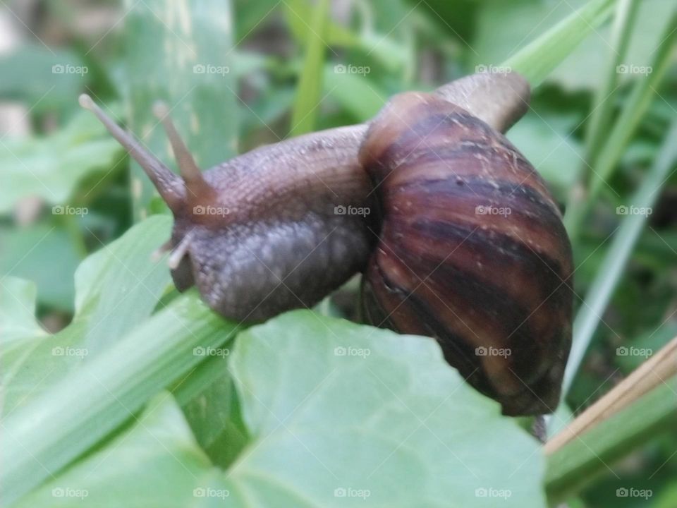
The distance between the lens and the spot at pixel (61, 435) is 15 cm.
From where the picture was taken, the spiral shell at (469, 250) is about 18 cm away.
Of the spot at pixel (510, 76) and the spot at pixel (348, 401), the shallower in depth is the spot at pixel (348, 401).
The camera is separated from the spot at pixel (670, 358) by 15 cm.
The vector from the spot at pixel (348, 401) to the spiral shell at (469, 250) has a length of 4 cm.
